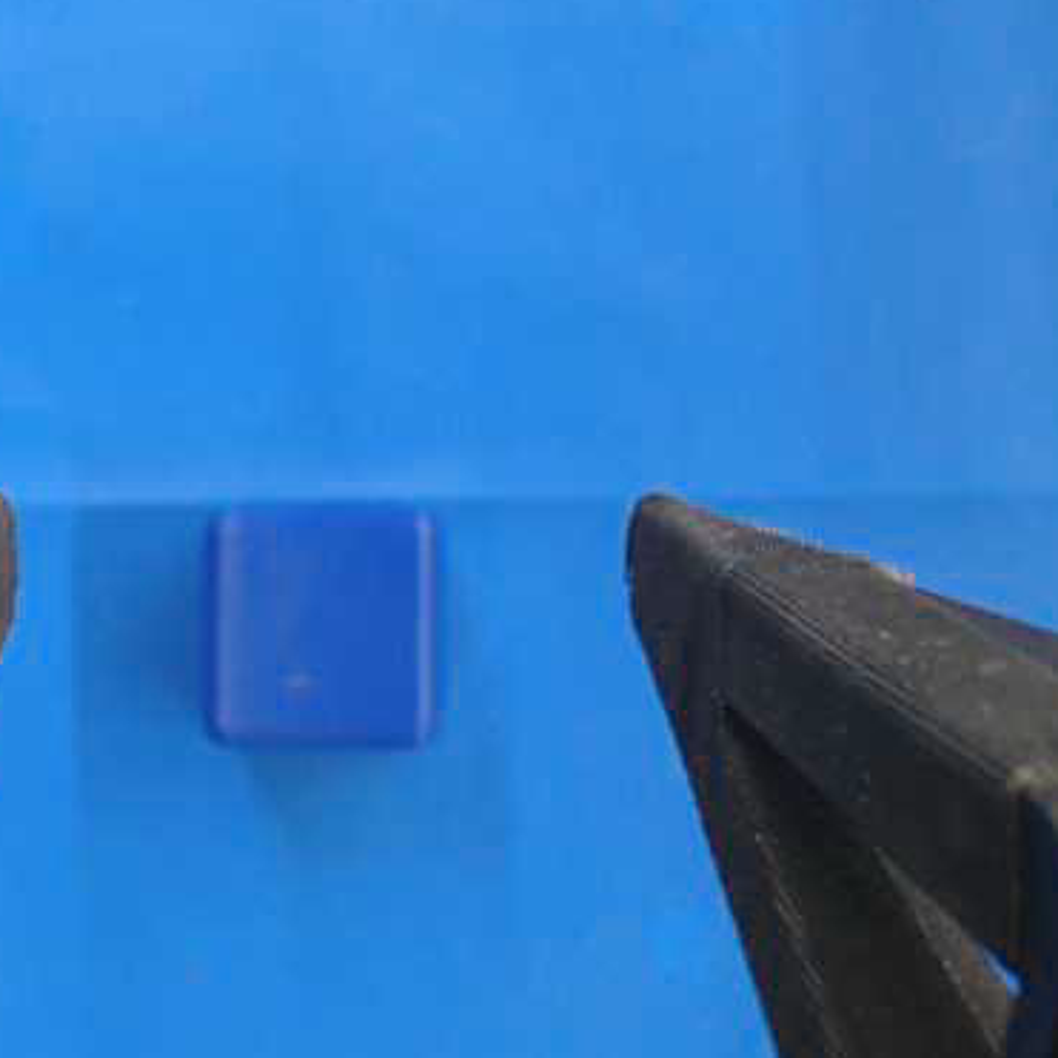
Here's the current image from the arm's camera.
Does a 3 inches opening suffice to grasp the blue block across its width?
yes
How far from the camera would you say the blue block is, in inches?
Roughly 12 inches from the viewpoint.
